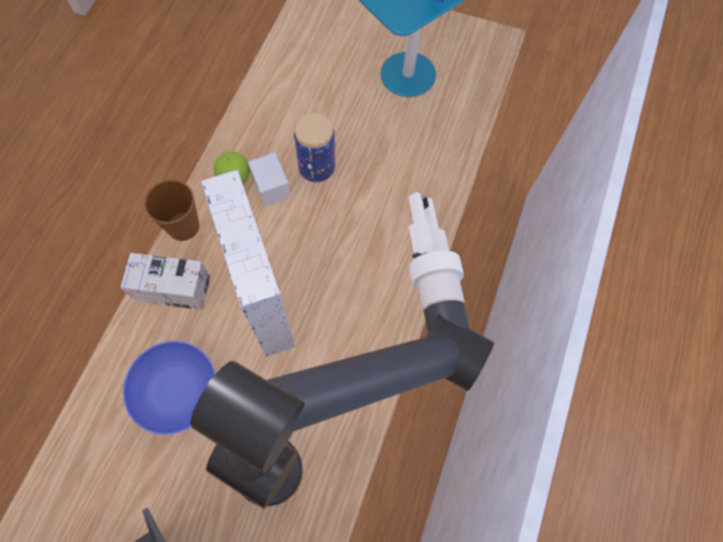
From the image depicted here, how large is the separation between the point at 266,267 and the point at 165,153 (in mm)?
1302

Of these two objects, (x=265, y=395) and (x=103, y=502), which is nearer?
(x=265, y=395)

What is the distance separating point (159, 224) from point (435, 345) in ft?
1.74

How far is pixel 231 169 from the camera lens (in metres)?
1.10

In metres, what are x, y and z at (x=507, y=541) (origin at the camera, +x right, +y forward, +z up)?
(0.186, 0.769, -0.346)

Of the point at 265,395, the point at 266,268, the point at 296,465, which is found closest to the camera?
the point at 265,395

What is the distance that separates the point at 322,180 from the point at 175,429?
1.740ft

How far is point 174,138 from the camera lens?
1943 mm

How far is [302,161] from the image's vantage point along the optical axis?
43.24 inches

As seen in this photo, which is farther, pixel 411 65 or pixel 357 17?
pixel 357 17

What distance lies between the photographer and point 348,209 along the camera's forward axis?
1.14 metres

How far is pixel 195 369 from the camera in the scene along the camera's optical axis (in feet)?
3.31

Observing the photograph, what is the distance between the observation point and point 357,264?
3.602 ft

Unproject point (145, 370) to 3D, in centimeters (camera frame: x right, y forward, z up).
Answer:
(-37.0, 99.5, -17.1)

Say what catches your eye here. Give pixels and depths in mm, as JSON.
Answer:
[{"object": "jar", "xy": [314, 146], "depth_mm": 1045}, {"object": "cup", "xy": [173, 207], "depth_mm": 1101}, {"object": "box", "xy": [269, 179], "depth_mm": 1096}]

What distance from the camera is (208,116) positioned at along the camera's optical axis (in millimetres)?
1978

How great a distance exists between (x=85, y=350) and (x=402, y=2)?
4.224ft

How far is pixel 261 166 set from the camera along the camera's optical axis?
110.6 cm
